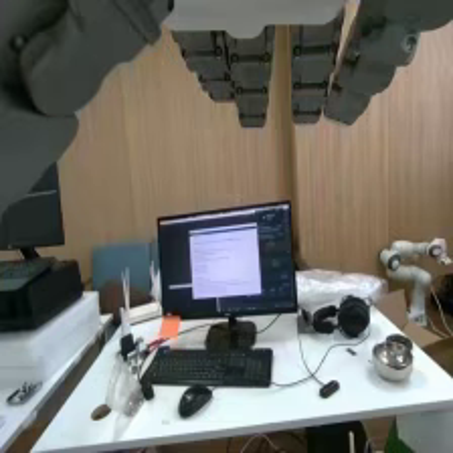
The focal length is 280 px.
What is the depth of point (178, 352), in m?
1.055
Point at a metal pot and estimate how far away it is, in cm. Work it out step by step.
Pixel: (393, 360)
Edges: (373, 361), (411, 361)
Size in pixels = 411 - 373 = 38 px
Actual size ≈ 10.6 cm
Depth = focal length × actual size / size in pixels = 280 × 10.6 / 38 = 78.1 cm
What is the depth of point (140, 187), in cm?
282.5
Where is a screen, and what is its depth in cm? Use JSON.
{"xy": [225, 261], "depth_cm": 110.5}
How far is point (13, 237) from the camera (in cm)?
115.8
